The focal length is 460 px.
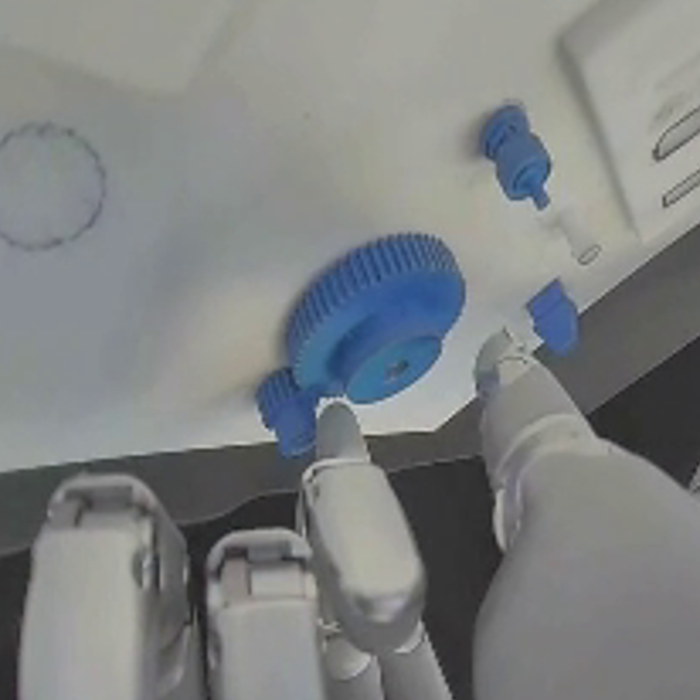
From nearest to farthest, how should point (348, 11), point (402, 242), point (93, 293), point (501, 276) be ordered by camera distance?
point (348, 11) < point (93, 293) < point (402, 242) < point (501, 276)

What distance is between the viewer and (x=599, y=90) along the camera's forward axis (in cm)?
10.0

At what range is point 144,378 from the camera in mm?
135

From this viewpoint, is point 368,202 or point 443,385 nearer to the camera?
point 368,202

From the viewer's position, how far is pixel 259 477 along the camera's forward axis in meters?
0.246

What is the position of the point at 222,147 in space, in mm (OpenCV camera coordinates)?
(-26, -32, 91)

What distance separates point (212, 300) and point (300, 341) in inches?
1.09

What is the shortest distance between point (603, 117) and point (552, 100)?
0.048ft

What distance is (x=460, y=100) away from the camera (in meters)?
0.103

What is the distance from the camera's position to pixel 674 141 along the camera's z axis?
0.402 feet

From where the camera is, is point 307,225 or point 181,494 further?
point 181,494

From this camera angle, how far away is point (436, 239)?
5.55 inches

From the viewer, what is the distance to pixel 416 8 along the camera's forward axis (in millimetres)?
81

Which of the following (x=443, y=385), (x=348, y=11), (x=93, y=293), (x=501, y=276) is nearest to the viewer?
(x=348, y=11)

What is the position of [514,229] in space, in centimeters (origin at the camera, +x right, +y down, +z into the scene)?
(5.6, -3.6, 15.5)

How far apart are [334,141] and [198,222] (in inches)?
1.27

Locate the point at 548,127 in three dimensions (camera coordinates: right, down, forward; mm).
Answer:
(52, -53, 118)

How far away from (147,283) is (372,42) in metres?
0.065

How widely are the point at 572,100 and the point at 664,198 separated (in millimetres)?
75

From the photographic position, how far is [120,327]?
0.114m

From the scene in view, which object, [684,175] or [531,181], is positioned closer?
[531,181]

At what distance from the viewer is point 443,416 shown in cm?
30.2

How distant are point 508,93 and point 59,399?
13.3 cm
